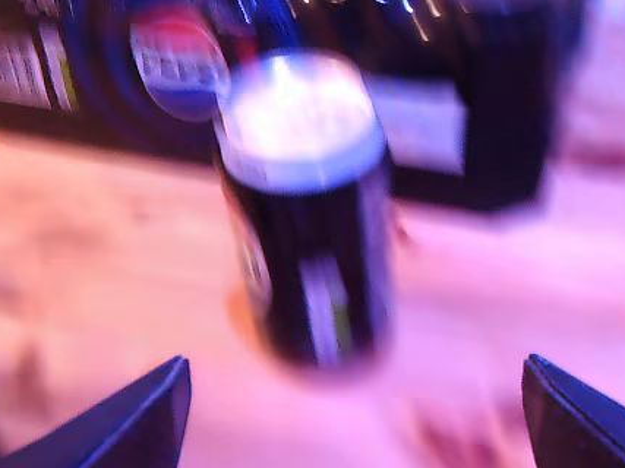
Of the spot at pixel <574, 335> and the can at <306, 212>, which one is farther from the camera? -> the spot at pixel <574, 335>
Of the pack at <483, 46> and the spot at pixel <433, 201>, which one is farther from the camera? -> the spot at pixel <433, 201>
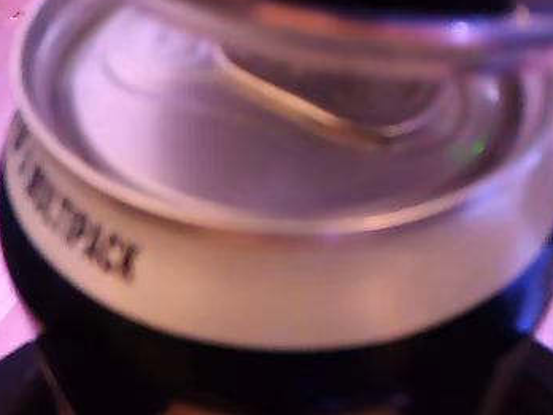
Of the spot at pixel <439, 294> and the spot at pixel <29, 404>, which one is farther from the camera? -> the spot at pixel <29, 404>
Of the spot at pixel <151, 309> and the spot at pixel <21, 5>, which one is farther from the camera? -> the spot at pixel <21, 5>
